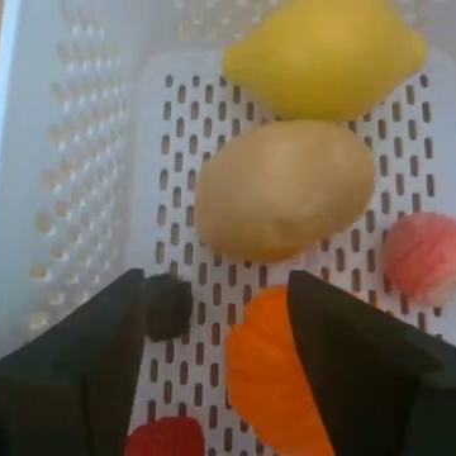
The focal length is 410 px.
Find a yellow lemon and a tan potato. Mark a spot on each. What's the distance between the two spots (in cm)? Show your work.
Yellow lemon: pixel (322, 57), depth ≈ 12.8 cm
Tan potato: pixel (285, 190), depth ≈ 12.3 cm
Offset in the image plane ≈ 4.4 cm
Depth offset = 12.8 - 12.3 = 0.5 cm
Straight-line distance = √(offset in the image plane² + depth offset²) = √(4.4² + 0.5²) = 4.4 cm
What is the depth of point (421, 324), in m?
0.151
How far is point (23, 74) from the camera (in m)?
0.087
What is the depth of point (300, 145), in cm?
12.5
